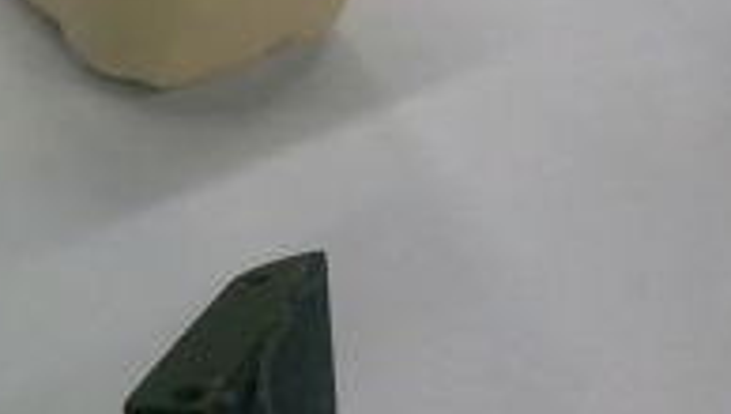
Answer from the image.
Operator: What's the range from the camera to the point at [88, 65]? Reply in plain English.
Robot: From the look of it, the point at [88, 65] is 227 mm from the camera.
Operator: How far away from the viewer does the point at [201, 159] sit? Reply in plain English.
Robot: The camera sees the point at [201, 159] at a depth of 220 mm.
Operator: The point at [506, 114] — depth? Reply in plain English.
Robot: Relative to the camera, the point at [506, 114] sits at a depth of 267 mm.
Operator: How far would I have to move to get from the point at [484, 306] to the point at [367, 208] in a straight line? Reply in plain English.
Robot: A string stretched from the point at [484, 306] to the point at [367, 208] would measure 41 mm.
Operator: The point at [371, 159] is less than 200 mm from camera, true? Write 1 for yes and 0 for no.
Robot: 0
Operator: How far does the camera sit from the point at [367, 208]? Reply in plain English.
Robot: From the lens, the point at [367, 208] is about 227 mm away.
